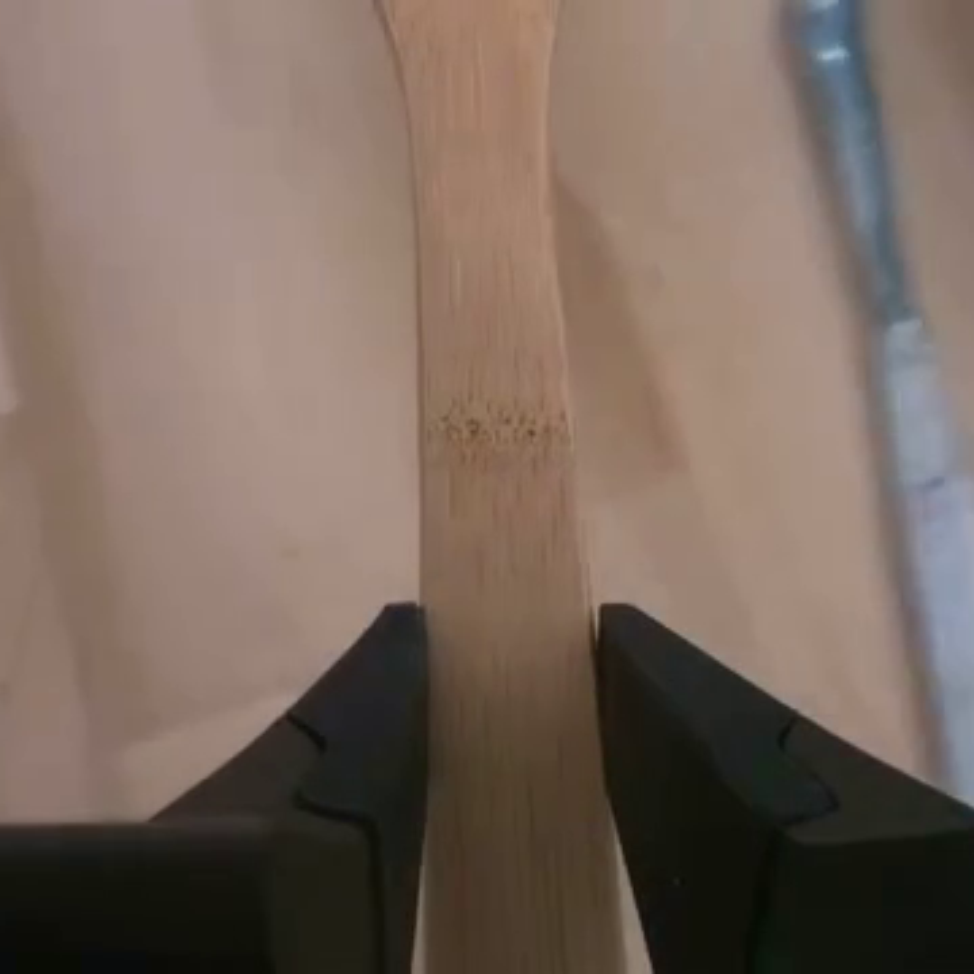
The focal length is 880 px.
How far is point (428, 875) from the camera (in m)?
0.091
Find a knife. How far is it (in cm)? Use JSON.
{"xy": [913, 407], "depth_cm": 20.4}
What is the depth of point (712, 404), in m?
0.201
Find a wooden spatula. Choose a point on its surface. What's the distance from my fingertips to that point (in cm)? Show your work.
Where the fingertips would meet: pixel (526, 642), depth ≈ 10.9 cm
Wooden spatula: pixel (499, 407), depth ≈ 10.7 cm
Forward = object depth - fingertip depth = 10.7 - 10.9 = -0.2 cm
Right of the fingertips ≈ -0.4 cm
Down from the fingertips ≈ -2.9 cm
Total distance = √(forward² + right² + down²) = √((-0.2)² + (-0.4)² + (-2.9)²) = 2.9 cm
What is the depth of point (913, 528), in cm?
19.5
